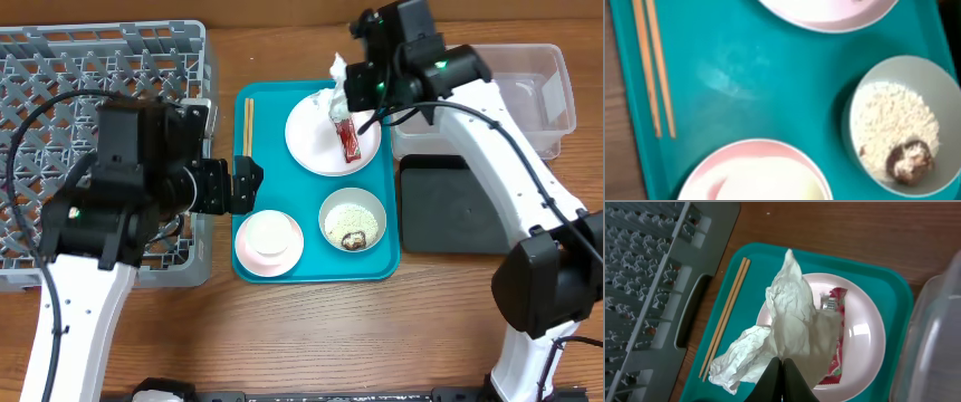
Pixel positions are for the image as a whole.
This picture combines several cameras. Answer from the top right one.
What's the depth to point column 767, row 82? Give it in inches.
15.0 inches.
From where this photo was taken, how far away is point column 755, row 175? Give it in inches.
13.6 inches.
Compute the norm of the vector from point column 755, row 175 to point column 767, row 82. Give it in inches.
3.3 inches.
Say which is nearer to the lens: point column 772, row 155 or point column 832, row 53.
Point column 772, row 155.
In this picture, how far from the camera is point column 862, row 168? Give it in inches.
14.1 inches.
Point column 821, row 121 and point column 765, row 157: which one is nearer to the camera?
Point column 765, row 157.
